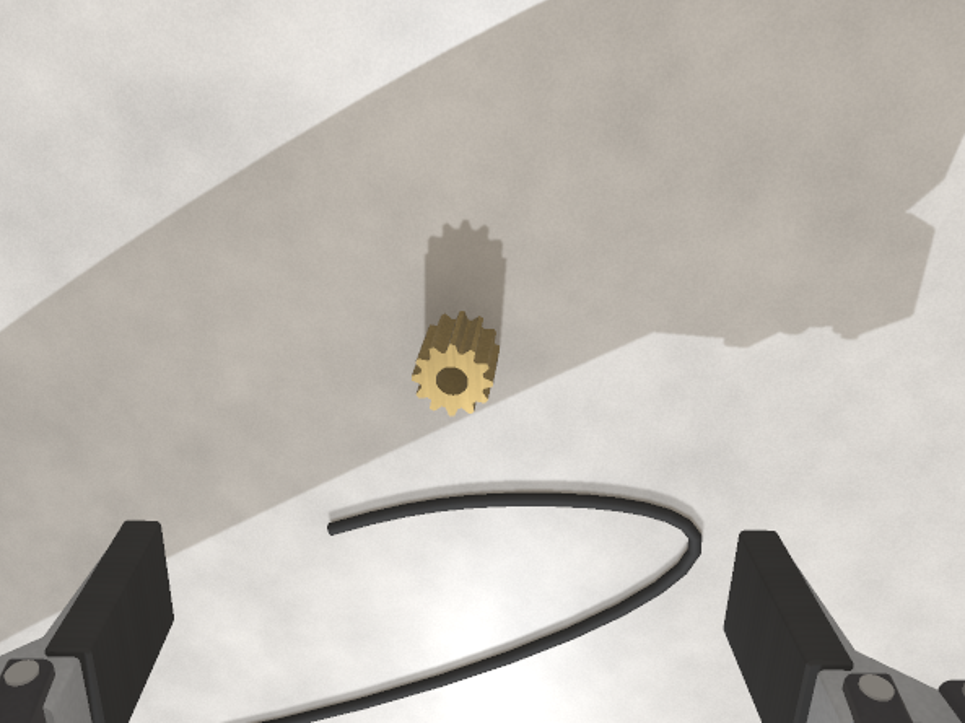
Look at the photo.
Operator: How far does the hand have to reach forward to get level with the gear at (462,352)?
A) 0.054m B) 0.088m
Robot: B
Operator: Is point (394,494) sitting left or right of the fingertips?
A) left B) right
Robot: A
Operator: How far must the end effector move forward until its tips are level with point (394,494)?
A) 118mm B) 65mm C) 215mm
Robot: A
